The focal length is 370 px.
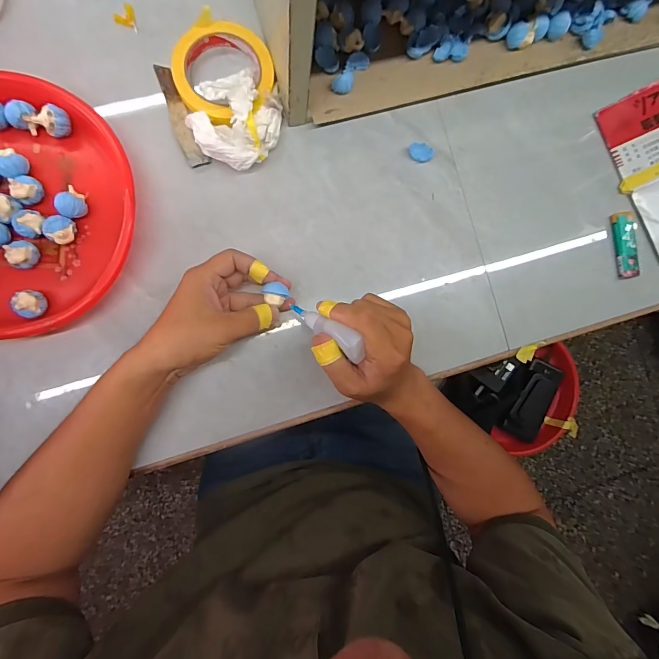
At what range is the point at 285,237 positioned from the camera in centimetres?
42.0

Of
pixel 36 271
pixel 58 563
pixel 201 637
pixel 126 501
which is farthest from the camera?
pixel 126 501

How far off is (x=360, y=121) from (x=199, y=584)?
0.517 metres

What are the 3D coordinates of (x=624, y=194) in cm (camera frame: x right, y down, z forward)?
(36.0, -16.5, 45.7)

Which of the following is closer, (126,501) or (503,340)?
(503,340)

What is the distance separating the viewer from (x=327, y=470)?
0.538 m

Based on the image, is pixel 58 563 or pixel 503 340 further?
pixel 503 340

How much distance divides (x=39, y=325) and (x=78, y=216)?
11.4 cm

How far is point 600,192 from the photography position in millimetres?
454

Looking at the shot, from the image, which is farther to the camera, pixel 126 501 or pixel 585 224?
pixel 126 501

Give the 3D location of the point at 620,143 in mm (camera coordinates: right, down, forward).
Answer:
(356, -227, 458)

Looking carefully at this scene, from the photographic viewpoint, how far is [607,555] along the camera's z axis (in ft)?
3.952

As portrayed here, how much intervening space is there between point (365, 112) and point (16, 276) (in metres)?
0.411

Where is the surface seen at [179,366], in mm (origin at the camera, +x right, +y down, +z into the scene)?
(-135, 33, 336)

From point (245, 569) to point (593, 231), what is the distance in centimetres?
54.5

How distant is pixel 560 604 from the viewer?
29.7 cm

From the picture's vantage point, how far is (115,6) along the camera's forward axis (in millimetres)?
404

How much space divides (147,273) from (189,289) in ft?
0.307

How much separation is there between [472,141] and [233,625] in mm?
544

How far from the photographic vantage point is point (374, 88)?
42.5 cm

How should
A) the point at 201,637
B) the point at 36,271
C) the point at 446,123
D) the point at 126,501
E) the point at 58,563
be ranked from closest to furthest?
the point at 201,637
the point at 58,563
the point at 36,271
the point at 446,123
the point at 126,501

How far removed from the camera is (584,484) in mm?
1200

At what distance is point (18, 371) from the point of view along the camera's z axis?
38.0 cm
